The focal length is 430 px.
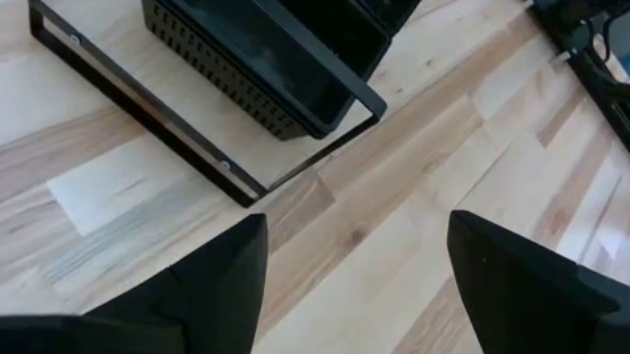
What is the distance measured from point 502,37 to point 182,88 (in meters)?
0.517

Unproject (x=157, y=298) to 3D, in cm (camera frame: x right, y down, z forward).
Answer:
(-2.3, 1.8, 6.5)

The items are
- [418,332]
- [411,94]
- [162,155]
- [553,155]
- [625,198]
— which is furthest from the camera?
[625,198]

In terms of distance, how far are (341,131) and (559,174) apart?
358 mm

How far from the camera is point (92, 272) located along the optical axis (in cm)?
27.9

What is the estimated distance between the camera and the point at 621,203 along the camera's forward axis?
0.656 metres

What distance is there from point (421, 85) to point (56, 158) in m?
0.380

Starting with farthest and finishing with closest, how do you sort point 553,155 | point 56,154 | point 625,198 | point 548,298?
point 625,198, point 553,155, point 56,154, point 548,298

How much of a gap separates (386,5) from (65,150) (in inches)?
11.91

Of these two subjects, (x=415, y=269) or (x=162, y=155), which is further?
(x=415, y=269)

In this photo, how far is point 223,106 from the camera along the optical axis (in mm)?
312

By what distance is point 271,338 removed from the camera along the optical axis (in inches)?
12.83

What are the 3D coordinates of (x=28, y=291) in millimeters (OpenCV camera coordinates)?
(-172, 68, 260)

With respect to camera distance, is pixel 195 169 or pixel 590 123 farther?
pixel 590 123

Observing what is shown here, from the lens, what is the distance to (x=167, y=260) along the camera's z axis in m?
0.305

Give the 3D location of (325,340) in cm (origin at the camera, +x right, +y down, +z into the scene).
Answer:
(0.8, 12.9, 34.7)

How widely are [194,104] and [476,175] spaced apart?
343 millimetres

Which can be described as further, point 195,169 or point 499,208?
point 499,208

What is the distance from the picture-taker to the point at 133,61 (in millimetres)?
288

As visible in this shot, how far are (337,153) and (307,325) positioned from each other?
15.6cm

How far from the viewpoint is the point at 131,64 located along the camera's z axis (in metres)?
0.287

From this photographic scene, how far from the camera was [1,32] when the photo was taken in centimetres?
29.1

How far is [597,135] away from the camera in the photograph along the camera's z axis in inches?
26.94
